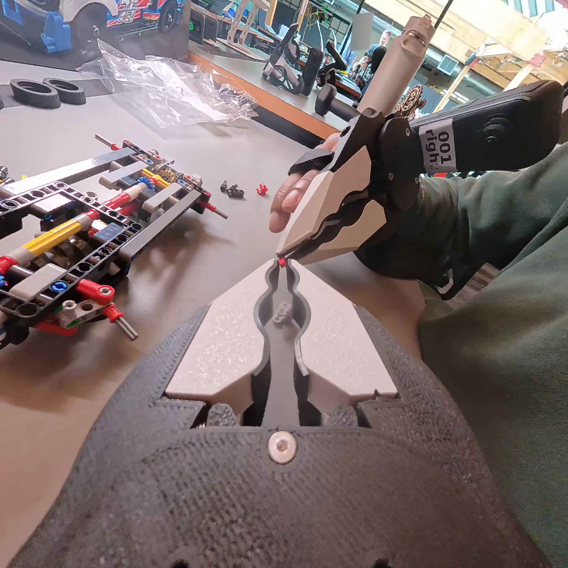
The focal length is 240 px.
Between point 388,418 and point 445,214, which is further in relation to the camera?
point 445,214

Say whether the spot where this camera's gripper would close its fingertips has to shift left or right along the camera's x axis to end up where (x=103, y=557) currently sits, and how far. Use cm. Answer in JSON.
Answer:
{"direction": "left", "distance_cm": 2.8}

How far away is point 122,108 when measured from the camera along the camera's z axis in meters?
0.377

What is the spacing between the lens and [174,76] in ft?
1.445

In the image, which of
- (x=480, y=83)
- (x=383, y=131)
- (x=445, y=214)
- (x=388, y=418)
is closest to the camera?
(x=388, y=418)

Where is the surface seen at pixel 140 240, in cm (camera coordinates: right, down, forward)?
(-9.6, -2.9, 15.9)

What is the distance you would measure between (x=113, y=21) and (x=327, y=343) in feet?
2.089

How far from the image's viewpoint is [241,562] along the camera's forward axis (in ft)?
0.121

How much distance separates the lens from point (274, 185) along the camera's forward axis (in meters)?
0.400

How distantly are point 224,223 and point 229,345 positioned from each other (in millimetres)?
228

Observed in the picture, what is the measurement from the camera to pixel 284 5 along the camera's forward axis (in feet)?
14.345

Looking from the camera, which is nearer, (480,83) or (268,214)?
(268,214)

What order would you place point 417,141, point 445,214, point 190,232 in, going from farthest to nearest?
point 445,214 → point 190,232 → point 417,141

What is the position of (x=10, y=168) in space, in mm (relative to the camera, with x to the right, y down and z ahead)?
(-249, -105, 216)

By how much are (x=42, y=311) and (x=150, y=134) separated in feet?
1.163

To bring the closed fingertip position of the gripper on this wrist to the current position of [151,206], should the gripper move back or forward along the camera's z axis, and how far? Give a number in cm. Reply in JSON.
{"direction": "forward", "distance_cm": 3.3}

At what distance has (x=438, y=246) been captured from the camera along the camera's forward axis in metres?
0.355

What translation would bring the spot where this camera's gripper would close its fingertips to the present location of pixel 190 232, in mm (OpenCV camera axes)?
(-98, -39, 96)

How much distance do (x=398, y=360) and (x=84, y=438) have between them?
0.154 meters

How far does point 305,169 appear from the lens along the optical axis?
0.186 meters

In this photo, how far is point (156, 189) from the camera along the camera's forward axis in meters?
0.215

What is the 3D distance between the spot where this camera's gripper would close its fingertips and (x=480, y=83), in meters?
6.938

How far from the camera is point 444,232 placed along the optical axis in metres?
0.338

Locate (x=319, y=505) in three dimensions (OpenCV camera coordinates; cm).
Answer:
(0.6, 3.9, 4.2)

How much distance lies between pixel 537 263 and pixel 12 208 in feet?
1.310

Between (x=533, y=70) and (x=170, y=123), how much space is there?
271.40 inches
